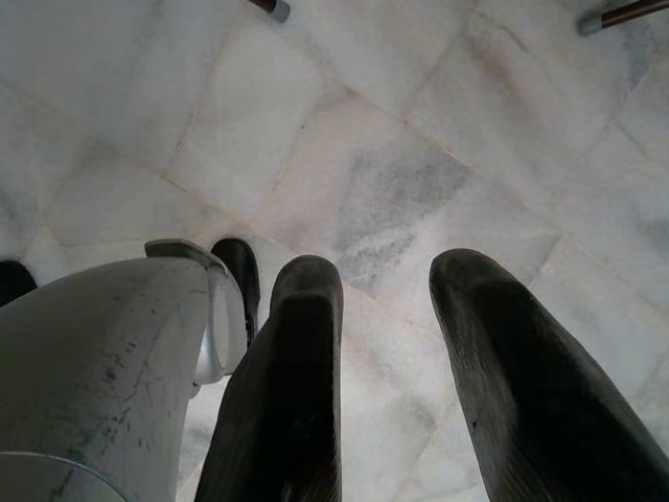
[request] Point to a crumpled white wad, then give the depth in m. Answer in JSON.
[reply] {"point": null, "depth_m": null}
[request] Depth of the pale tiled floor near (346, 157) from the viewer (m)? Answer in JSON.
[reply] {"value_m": 0.633}
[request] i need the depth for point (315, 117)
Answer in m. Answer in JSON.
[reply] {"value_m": 0.624}
